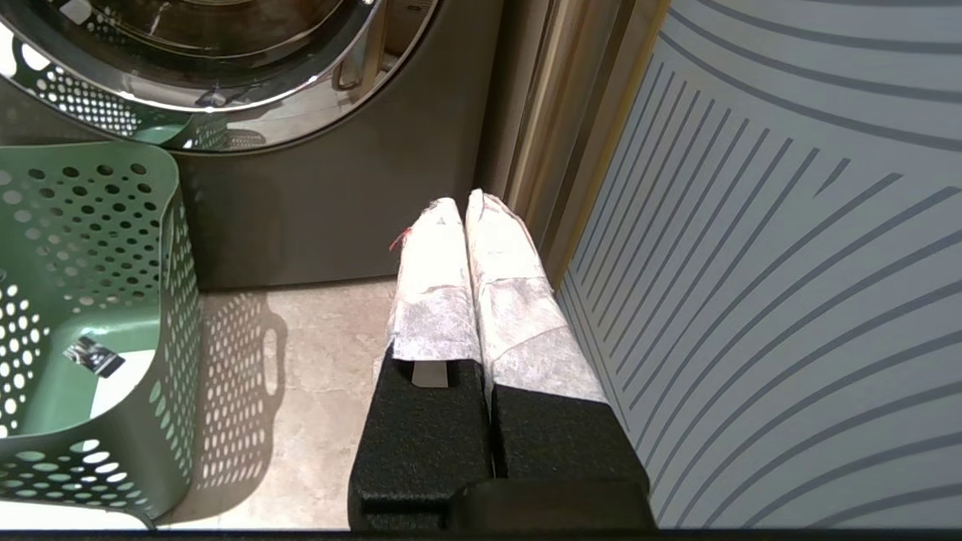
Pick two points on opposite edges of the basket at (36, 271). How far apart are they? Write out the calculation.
True size ≈ 39.1 cm
Edges: (36, 146), (36, 502)
Apparent size = 502 − 146 = 356 px
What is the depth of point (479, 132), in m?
0.751
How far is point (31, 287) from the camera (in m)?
0.743
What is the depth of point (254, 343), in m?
0.831
